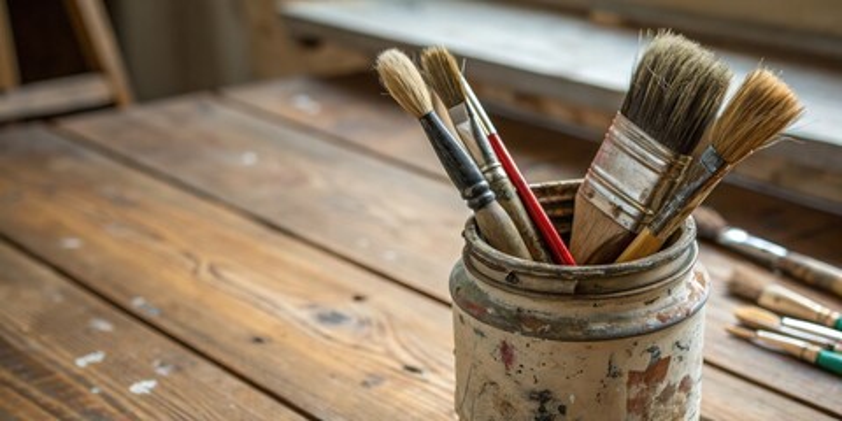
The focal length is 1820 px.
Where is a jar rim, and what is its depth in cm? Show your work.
Location: (579, 274)
Edges: (469, 265), (695, 260)
Size in pixels = √((695 − 469)² + (265 − 260)²) = 226 px
Real size ≈ 8.2 cm
Depth = focal length × real size ÷ size in pixels = 1820 × 8.2 ÷ 226 = 66.0 cm
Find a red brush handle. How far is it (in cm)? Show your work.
Location: (532, 204)
Edges: (490, 134), (570, 265)
Size in pixels = √((570 − 490)² + (265 − 134)²) = 153 px
Real size ≈ 5.9 cm
Depth = focal length × real size ÷ size in pixels = 1820 × 5.9 ÷ 153 = 70.2 cm
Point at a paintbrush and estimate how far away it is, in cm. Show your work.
Location: (646, 144)
Edges: (585, 262), (699, 46)
Size in pixels = √((699 − 585)² + (262 − 46)²) = 244 px
Real size ≈ 9.2 cm
Depth = focal length × real size ÷ size in pixels = 1820 × 9.2 ÷ 244 = 68.6 cm
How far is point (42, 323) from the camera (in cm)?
87.4
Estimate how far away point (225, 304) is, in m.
0.89
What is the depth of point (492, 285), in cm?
67.5
